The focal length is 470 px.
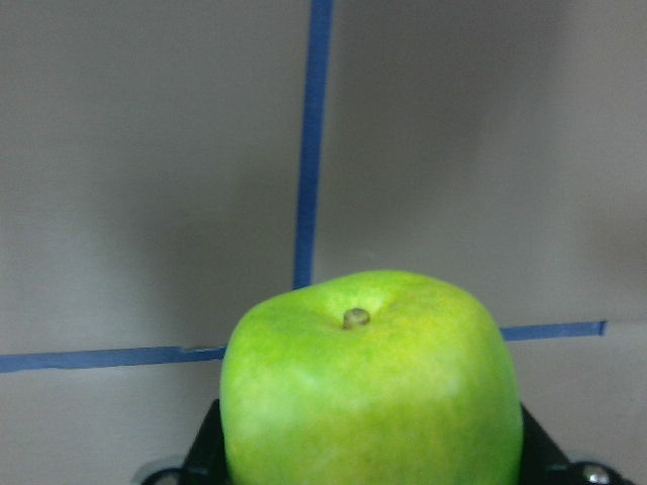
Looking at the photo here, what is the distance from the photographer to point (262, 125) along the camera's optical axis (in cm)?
21.9

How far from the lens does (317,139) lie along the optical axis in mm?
226

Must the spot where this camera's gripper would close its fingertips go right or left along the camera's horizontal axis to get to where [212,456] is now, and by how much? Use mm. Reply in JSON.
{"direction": "left", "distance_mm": 41}

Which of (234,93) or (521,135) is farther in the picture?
(521,135)

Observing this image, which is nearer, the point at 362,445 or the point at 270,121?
the point at 362,445

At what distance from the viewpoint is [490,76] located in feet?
0.757

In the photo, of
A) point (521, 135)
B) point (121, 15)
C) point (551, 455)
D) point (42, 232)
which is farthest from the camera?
point (521, 135)

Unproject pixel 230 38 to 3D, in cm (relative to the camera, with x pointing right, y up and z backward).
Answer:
(-4.2, 9.0, -20.5)

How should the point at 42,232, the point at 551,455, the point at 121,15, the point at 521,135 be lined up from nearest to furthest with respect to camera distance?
the point at 551,455 < the point at 121,15 < the point at 42,232 < the point at 521,135

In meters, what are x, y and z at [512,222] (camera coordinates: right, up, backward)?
(0.103, 0.012, -0.259)

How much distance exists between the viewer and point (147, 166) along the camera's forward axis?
21.5 centimetres

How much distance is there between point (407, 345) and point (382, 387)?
15 mm

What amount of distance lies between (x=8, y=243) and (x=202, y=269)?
88 mm

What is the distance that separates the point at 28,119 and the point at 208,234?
0.297ft

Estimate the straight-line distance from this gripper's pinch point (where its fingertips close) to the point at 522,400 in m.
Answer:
0.188

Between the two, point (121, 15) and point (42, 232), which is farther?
point (42, 232)

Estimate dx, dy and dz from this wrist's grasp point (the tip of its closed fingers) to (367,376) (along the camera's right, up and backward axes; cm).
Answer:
(-0.2, 2.3, 3.9)

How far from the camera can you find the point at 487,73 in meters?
0.230

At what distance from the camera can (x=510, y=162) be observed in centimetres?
24.7

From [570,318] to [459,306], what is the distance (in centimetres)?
17.9

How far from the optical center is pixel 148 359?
0.247 meters

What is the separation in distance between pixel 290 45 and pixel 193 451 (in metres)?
0.169

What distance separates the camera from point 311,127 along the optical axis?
0.223 meters

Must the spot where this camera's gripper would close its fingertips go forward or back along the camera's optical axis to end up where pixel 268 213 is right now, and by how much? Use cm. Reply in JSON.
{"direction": "forward", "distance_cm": 7.3}

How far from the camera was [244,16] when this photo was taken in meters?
0.203

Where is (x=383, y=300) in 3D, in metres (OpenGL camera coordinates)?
(0.019, -0.018, -0.151)

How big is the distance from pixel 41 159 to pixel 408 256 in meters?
0.182
